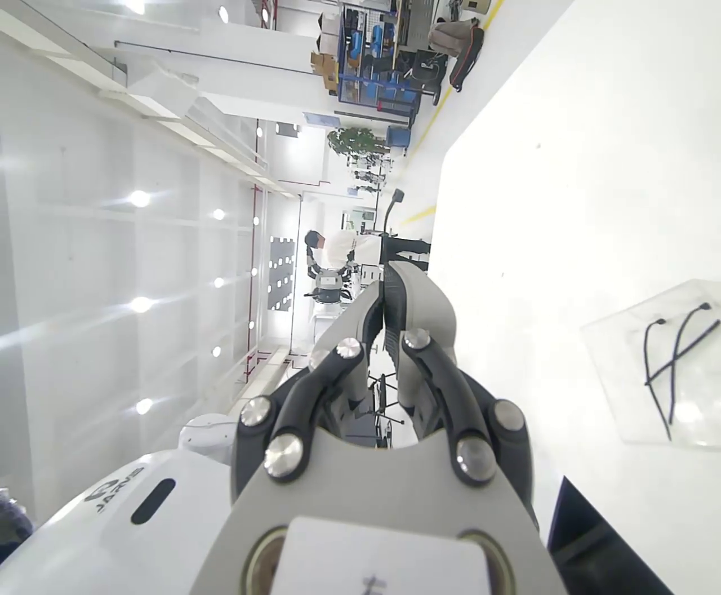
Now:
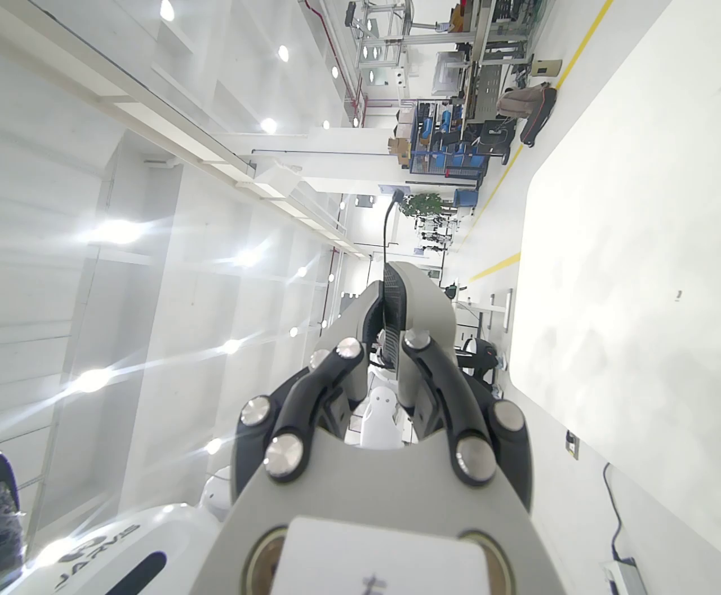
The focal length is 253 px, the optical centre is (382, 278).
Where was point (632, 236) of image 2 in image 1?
[491, 233]
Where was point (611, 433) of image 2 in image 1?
[467, 352]
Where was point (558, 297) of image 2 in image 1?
[453, 264]
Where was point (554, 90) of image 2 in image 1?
[482, 31]
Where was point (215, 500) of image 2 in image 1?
[194, 442]
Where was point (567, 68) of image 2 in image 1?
[495, 8]
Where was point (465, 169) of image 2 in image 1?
[398, 103]
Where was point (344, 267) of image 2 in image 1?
[270, 208]
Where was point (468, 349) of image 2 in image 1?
hidden
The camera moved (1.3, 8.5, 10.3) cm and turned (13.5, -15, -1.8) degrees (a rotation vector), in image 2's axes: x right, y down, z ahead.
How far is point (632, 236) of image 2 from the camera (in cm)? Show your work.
In image 1: (491, 233)
Lens distortion: small
Corrected for the turn = (491, 233) rotated by (-13.5, 15, 1.8) degrees = (580, 296)
Parallax in y = 296 - 236 = 60 px
Pixels from centre = 296 - 278 = 18 px
Depth = (focal length * move down - pixels from centre * move ahead) / parallax = (253 * 8.5 - 18 * 10.3) / 60 = (2150.5 - 185.4) / 60 = 1965.1 / 60 = 32.8 cm
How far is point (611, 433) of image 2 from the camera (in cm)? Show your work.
In image 1: (467, 352)
Lens distortion: small
Corrected for the turn = (467, 352) rotated by (-13.5, 15, 1.8) degrees = (562, 445)
Parallax in x = 562 - 611 = -49 px
Pixels from centre = 562 - 382 = 180 px
Depth = (focal length * move right - pixels from centre * move ahead) / parallax = (253 * 1.3 - 180 * 10.3) / (-49) = (328.9 - 1854) / (-49) = -1525.1 / (-49) = 31.1 cm
